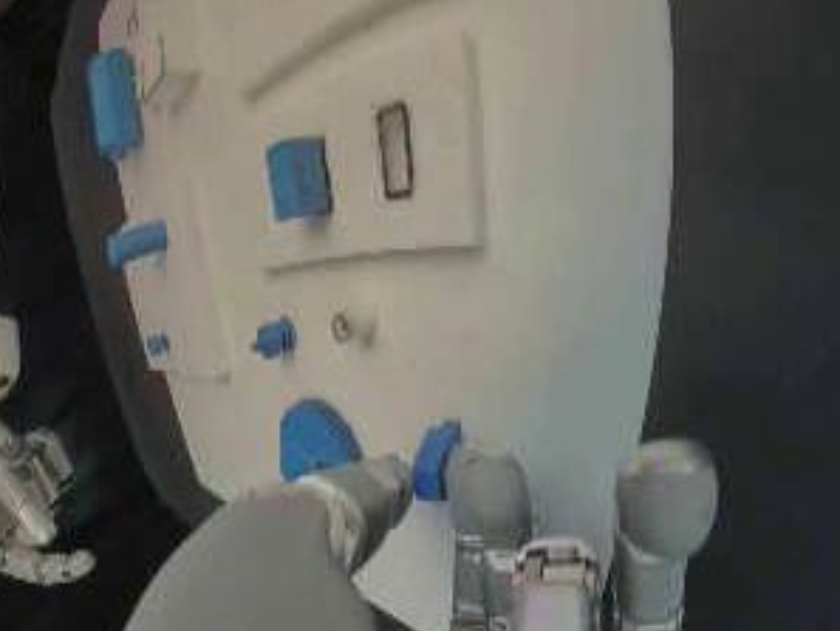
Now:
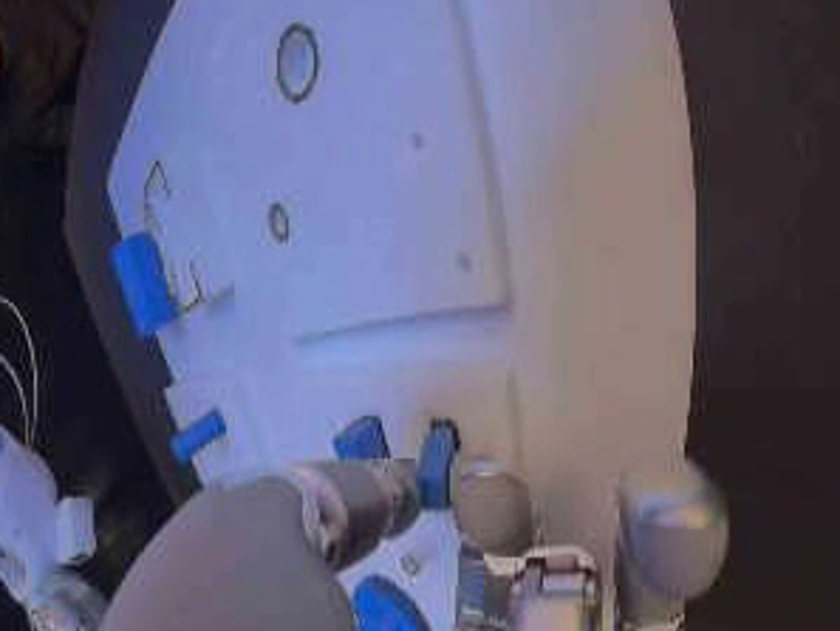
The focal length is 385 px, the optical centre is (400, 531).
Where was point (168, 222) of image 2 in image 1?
[148, 19]
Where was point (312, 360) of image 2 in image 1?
[262, 113]
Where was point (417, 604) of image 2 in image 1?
[349, 425]
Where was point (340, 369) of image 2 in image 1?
[289, 106]
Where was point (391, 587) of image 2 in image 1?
[321, 405]
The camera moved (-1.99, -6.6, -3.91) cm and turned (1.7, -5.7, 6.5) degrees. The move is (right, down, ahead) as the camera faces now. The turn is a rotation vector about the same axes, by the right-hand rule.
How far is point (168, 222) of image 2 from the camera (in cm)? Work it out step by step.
Same point in image 1: (148, 19)
Lens distortion: too large to triangulate
Depth ~ 16.0 cm
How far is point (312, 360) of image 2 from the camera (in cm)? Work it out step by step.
Same point in image 1: (262, 113)
Lens distortion: too large to triangulate
Depth ~ 16.7 cm
